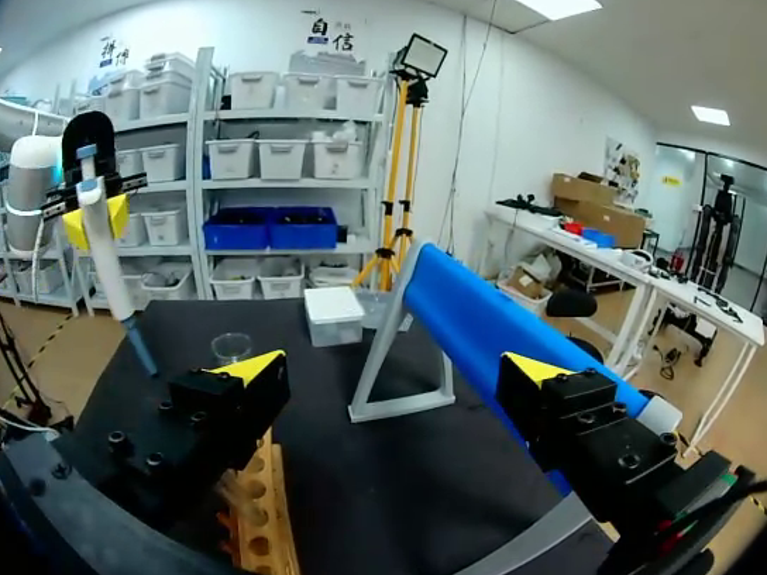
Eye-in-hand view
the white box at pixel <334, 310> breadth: 0.106 meters
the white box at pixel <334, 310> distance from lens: 0.557 meters
